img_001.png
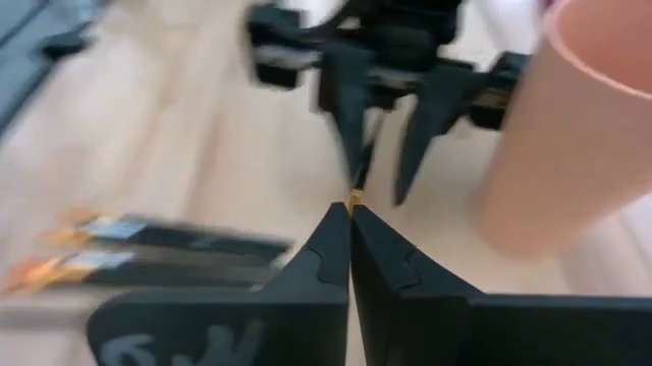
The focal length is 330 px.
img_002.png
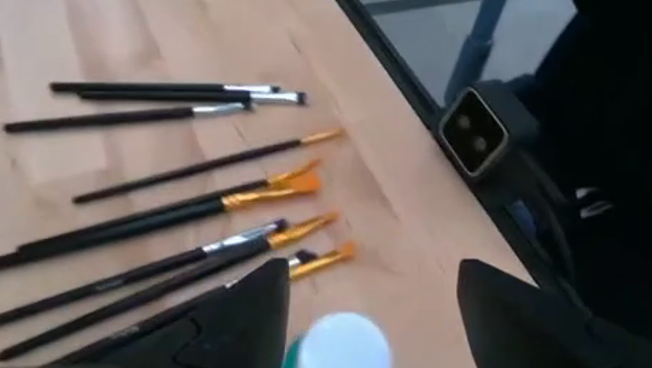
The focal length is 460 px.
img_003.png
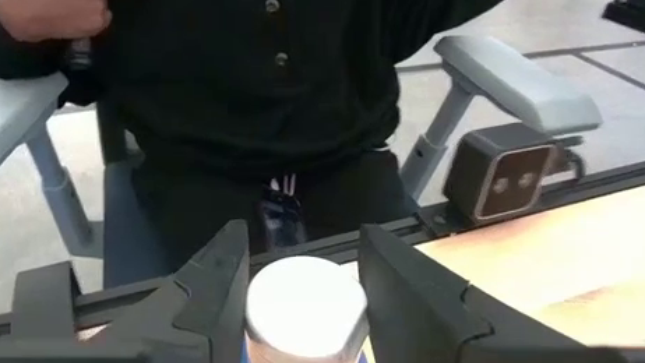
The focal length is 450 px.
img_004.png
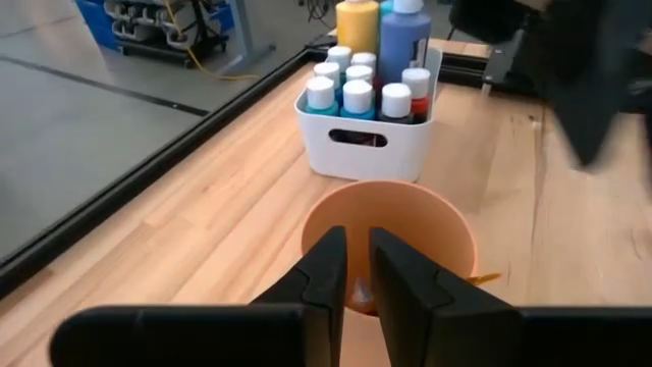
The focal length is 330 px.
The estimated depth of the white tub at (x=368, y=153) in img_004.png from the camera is 32.6 centimeters.
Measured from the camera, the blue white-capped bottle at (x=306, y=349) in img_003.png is 8.8 centimeters away.
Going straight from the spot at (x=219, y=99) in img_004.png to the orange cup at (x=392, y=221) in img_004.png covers 232.3 centimeters.
